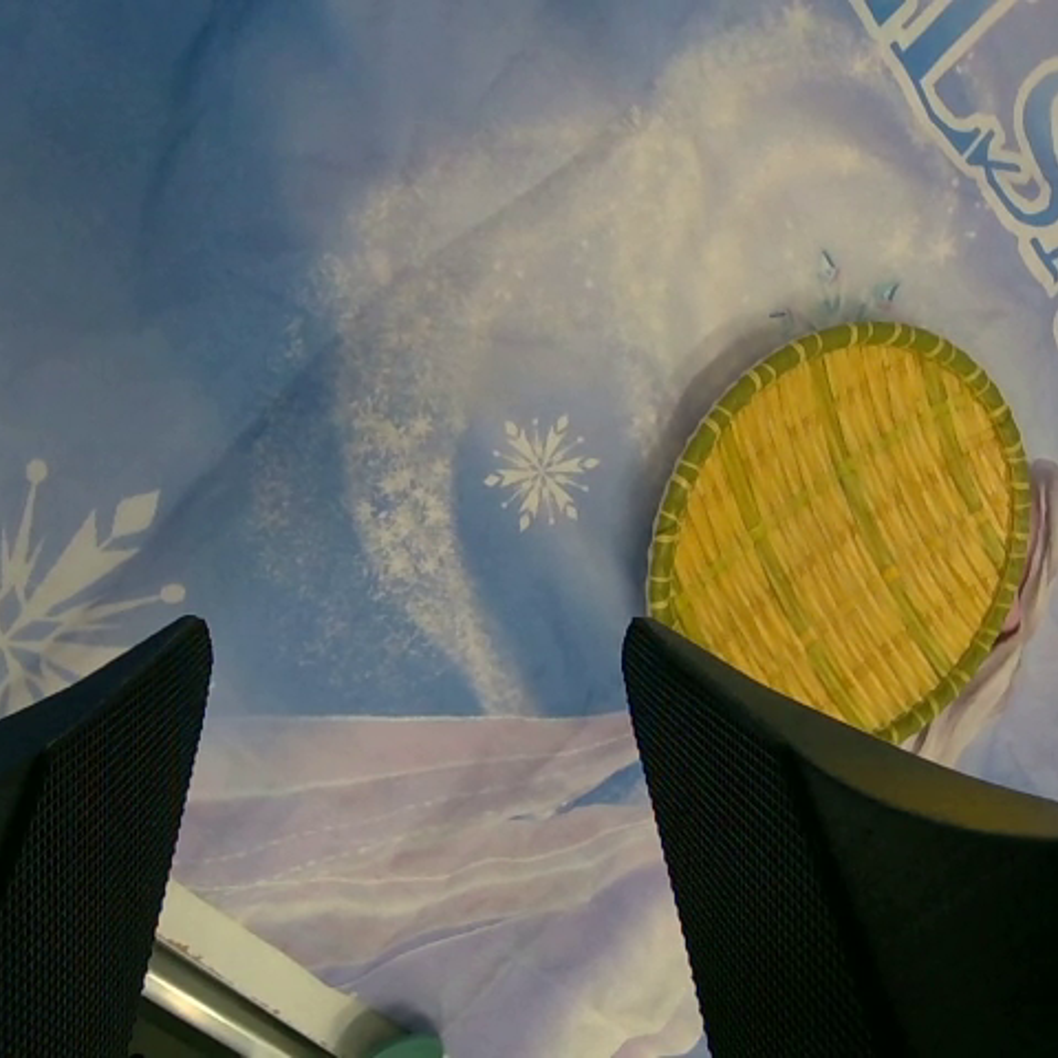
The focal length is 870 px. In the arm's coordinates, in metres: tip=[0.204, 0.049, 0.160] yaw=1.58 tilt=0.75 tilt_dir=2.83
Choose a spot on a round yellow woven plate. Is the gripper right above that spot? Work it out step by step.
Round yellow woven plate: at (840, 538)
Going straight down, the gripper lands at: (294, 517)
Gap right in the picture ~ 0.217 m
Gap up in the picture ~ -0.017 m
Picture right, in the arm's axes = (cos(yaw), sin(yaw)) = (cos(1.58), sin(1.58)) = (-0.009, 1.000)
Picture up, in the arm's axes = (-sin(yaw), cos(yaw)) = (-1.000, -0.009)
Move = gap right * picture right + gap up * picture up = 0.217 * (-0.009, 1.000) + (-0.017) * (-1.000, -0.009) = (0.015, 0.217) m
Target = tip + move = (0.204, 0.049) + (0.015, 0.217) = (0.219, 0.266) m
Length of the move = sqrt(0.015**2 + 0.217**2) = 0.218 m
Lined up (within 0.02 m)? 0.218 >= 0.02, so no
